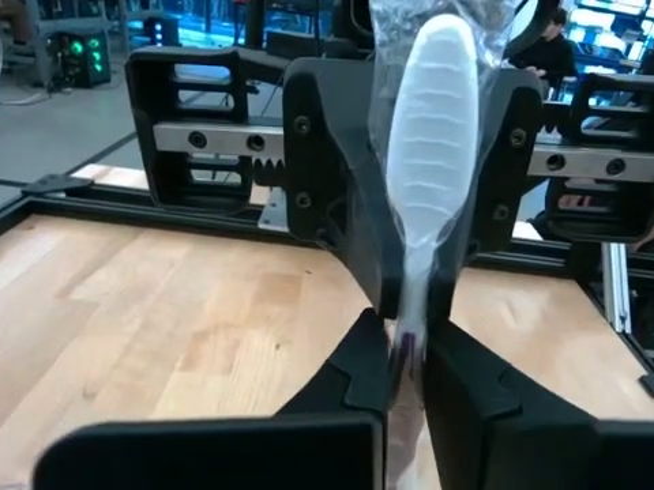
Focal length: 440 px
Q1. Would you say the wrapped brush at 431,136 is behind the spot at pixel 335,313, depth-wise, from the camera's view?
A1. no

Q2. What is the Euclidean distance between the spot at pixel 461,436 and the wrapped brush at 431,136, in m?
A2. ~0.056 metres

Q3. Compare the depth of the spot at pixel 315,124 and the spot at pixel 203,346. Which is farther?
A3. the spot at pixel 203,346

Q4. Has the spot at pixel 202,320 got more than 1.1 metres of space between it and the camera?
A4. no

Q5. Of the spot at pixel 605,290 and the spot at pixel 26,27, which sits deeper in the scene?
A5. the spot at pixel 26,27

